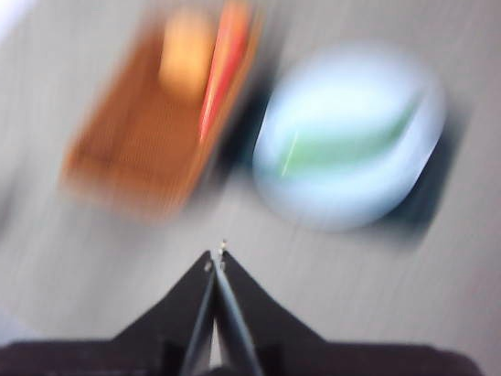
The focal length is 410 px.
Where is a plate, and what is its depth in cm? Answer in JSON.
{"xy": [346, 197], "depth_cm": 48.2}
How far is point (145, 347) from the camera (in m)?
0.057
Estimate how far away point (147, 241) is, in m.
0.528
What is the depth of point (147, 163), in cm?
57.6
